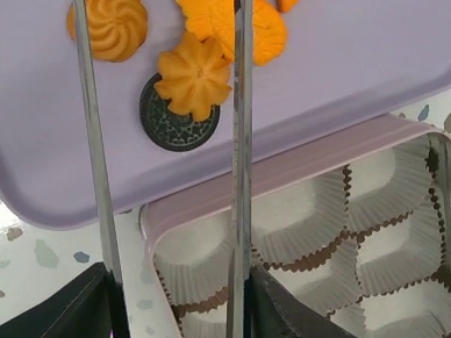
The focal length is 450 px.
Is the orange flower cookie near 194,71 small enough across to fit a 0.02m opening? no
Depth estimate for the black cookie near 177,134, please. Its depth is about 0.254m.
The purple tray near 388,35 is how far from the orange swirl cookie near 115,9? Approximately 0.165m.
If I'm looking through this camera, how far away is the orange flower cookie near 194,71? 0.234m.
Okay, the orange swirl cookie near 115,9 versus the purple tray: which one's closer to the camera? Going with the orange swirl cookie.
